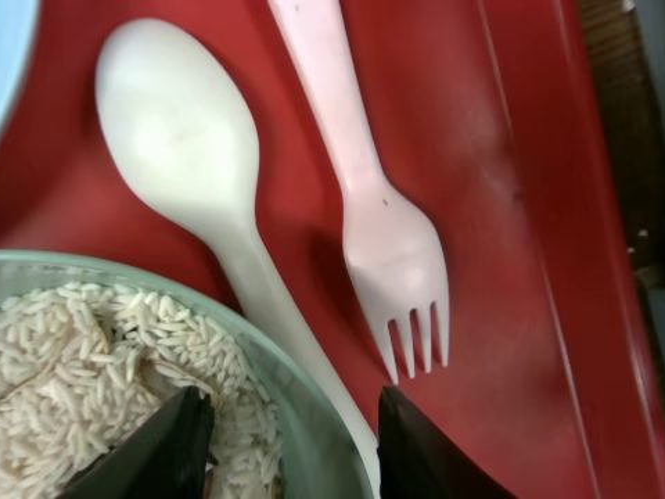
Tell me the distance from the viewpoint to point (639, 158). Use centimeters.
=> It's about 14.4 cm away.
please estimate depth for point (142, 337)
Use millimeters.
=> Close to 104 mm.
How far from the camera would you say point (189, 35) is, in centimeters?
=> That's 10.5 cm.
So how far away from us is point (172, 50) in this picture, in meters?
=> That's 0.102 m.
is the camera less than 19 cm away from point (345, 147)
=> yes
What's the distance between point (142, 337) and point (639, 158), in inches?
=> Straight line: 6.0 in.
